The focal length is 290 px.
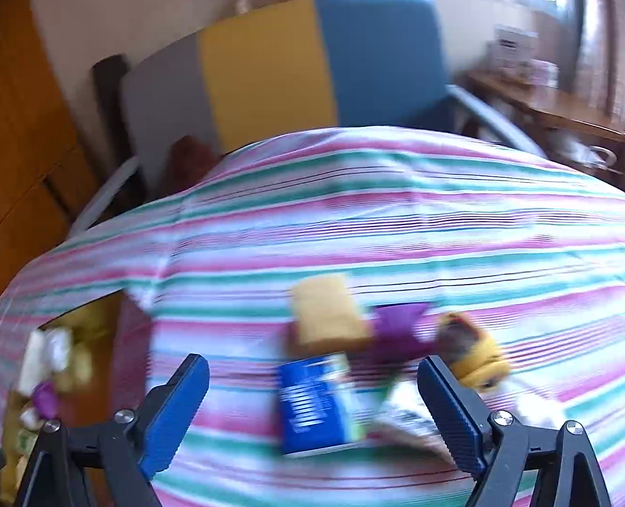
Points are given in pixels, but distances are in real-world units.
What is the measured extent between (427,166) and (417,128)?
1.742 ft

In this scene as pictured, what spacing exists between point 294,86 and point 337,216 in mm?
618

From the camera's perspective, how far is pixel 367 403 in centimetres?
20.2

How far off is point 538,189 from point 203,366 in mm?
488

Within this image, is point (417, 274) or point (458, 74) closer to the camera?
point (417, 274)

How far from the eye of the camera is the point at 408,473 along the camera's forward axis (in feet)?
0.50

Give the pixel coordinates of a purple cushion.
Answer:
(401, 330)

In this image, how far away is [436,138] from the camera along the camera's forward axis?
40.0 centimetres

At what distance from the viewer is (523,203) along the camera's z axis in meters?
0.32

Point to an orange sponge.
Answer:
[327,316]

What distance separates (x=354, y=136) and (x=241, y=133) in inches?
23.18

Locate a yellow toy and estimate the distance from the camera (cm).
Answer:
(473, 351), 16.9 cm

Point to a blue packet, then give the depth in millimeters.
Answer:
[313,405], 183 millimeters

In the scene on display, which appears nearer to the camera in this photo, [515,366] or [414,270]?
[515,366]

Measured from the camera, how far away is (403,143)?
0.39 metres

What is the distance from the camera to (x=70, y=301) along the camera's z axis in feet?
1.22

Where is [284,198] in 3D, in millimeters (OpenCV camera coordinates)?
(-39, -78, 401)

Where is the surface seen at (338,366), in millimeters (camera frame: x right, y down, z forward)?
(20, 85, 204)

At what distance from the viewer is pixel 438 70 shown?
69.2 centimetres

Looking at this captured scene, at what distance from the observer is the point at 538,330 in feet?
0.68

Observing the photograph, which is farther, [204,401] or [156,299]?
[156,299]
